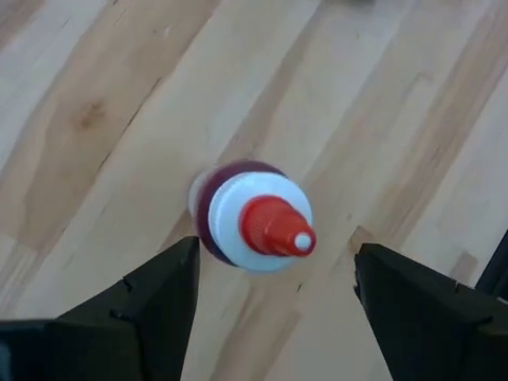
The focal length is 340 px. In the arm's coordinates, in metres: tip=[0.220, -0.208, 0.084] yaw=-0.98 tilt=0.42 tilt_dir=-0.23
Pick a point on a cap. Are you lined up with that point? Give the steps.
Cap: pixel (276, 232)
Where the gripper would land: (223, 221)
Offset right in the picture ≈ -0.013 m, ignoring height (the point only appears right of the landing spot because of the viewpoint)
Offset up in the picture ≈ 0.013 m, ignoring height (the point only appears below the landing spot because of the viewpoint)
Picture right, in the arm's axes = (cos(yaw), sin(yaw)) = (cos(-0.98), sin(-0.98)) = (0.557, -0.830)
Picture up, in the arm's axes = (-sin(yaw), cos(yaw)) = (0.830, 0.557)
Move = offset right × picture right + offset up × picture up = -0.013 × (0.557, -0.830) + 0.013 × (0.830, 0.557) = (0.004, 0.018) m
New position = tip + move = (0.220, -0.208) + (0.004, 0.018) = (0.224, -0.190) m
Length of the move = √(0.004² + 0.018²) = 0.018 m
Lined up (within 0.02 m)? 0.018 < 0.02, so yes
